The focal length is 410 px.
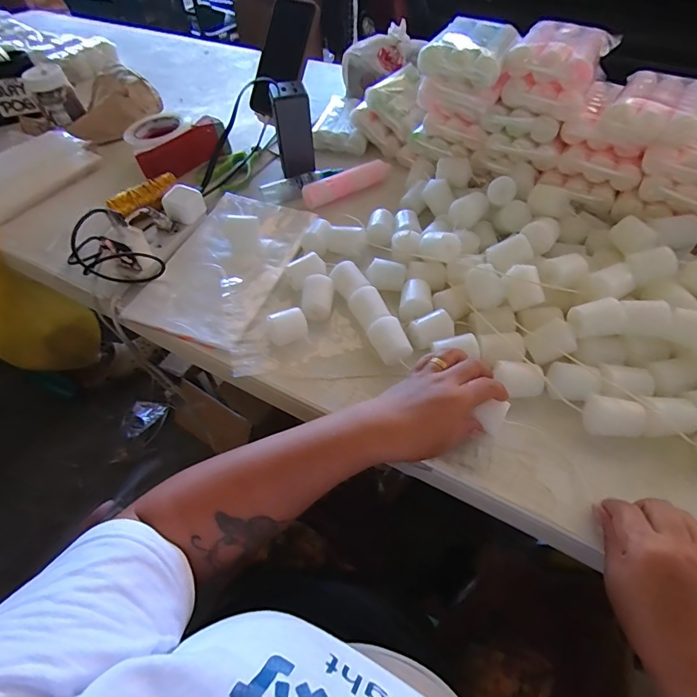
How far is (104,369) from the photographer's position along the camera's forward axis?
1.33 metres

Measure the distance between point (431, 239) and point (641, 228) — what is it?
0.24 m

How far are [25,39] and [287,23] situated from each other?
0.91 meters

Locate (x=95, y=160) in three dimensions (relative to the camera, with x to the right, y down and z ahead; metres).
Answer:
(-0.457, -0.341, 0.743)

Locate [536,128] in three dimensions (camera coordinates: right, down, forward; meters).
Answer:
(0.255, -0.298, 0.557)

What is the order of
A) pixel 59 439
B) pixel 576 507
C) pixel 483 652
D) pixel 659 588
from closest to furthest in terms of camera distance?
pixel 659 588
pixel 576 507
pixel 483 652
pixel 59 439

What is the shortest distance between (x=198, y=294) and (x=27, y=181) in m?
0.43

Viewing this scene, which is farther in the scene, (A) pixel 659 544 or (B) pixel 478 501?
(B) pixel 478 501

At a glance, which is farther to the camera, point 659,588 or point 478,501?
point 478,501

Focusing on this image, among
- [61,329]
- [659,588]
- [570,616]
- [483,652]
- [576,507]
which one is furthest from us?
[61,329]

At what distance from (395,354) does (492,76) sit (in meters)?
0.36

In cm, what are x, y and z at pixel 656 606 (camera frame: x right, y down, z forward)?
(20.0, 16.8, 26.7)

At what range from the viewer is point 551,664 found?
0.41 meters

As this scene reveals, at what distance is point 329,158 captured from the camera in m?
0.72

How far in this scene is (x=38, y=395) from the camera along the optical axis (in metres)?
1.21

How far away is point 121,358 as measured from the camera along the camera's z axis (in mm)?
1337

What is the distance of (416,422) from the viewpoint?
33.1 centimetres

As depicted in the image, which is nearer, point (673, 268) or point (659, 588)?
point (659, 588)

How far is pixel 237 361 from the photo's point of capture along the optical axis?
454 millimetres

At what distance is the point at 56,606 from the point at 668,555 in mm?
375

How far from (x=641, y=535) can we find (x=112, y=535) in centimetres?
37.2

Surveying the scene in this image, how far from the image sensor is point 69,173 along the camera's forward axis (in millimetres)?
711

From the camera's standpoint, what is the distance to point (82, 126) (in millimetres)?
781
